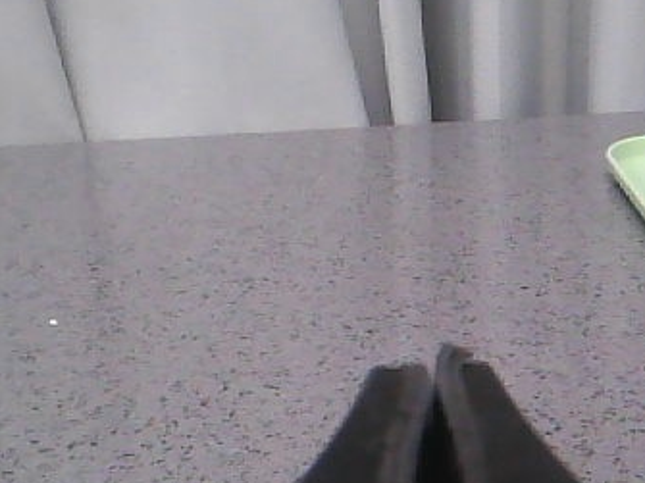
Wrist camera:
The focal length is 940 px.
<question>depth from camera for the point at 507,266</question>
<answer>Roughly 0.419m from the viewpoint.</answer>
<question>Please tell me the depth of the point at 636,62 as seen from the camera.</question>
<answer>Its depth is about 0.625m.</answer>
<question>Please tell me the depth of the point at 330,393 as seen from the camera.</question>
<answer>Maybe 0.336m.</answer>
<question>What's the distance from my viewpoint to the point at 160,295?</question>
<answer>Estimated at 0.429m.</answer>
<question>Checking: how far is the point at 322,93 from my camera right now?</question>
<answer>0.646m or so.</answer>
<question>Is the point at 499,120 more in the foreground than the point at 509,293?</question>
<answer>no</answer>
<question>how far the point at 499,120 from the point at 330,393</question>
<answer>0.355m or so.</answer>
